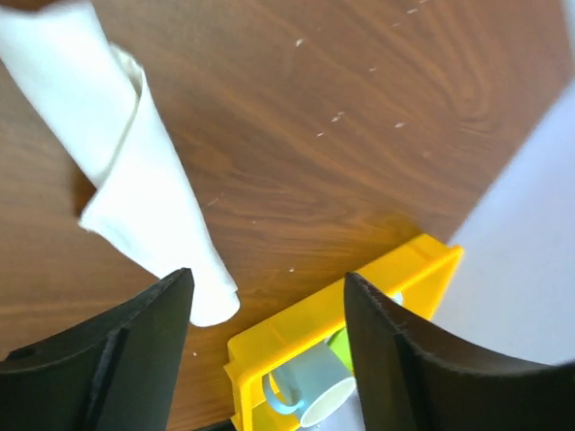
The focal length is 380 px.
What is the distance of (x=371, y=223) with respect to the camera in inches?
18.74

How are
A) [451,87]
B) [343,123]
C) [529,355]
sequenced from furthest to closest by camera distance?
[529,355] → [451,87] → [343,123]

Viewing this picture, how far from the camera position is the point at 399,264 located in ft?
1.724

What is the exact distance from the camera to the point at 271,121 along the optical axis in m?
0.295

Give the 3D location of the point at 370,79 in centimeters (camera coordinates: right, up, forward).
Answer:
(7.3, 12.0, 33.1)

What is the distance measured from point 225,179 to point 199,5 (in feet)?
0.410

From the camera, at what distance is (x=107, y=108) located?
7.55 inches

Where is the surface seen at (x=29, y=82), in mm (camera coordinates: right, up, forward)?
(-117, 61, 170)

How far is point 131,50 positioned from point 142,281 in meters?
0.182

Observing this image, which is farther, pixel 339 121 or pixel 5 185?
pixel 339 121

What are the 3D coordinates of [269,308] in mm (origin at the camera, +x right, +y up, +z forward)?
(-21, -110, 448)

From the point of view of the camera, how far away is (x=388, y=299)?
4.45 inches

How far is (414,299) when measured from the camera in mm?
642

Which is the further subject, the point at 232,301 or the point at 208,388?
the point at 208,388

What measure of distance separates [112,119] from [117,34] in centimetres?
4.8

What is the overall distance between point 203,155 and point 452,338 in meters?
0.227

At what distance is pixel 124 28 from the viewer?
202 millimetres

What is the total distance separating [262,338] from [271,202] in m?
0.174

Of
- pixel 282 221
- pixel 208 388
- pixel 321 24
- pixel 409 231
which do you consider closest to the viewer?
pixel 321 24

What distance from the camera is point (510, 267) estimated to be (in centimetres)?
64.9

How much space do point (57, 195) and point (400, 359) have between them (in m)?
0.229

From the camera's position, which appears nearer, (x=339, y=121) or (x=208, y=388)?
(x=339, y=121)

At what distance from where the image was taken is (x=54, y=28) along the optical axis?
0.155 m
